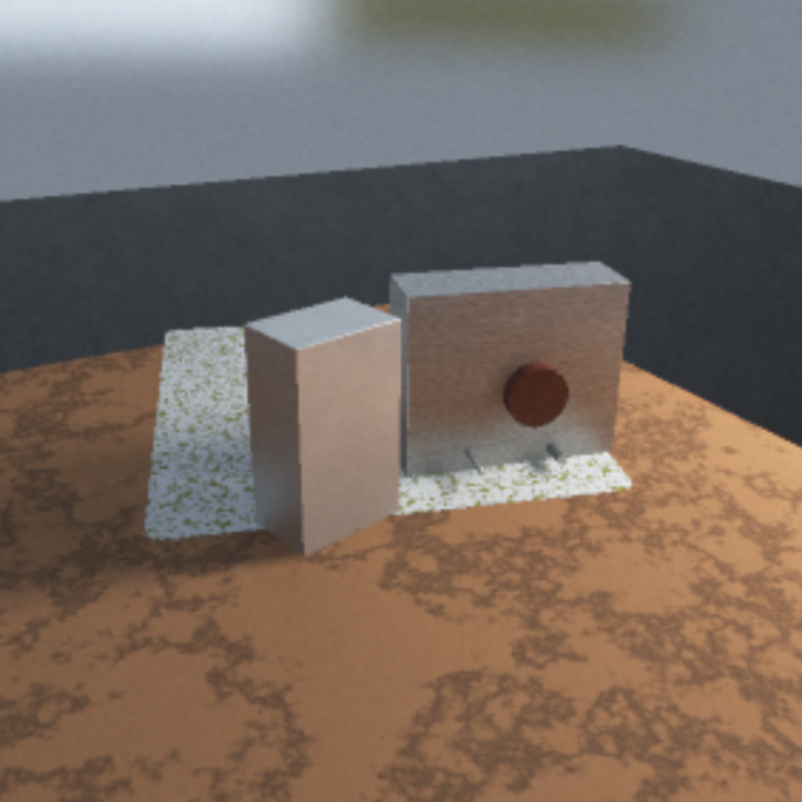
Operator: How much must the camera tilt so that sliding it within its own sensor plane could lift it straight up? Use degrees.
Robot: 25
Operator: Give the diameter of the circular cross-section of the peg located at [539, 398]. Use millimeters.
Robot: 54
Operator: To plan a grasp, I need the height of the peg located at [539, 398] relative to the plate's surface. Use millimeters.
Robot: 14
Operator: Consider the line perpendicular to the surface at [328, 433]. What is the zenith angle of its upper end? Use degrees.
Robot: 90
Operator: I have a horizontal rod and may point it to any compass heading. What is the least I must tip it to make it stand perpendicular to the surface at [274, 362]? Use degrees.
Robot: 0
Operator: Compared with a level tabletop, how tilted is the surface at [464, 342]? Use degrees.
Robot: 90
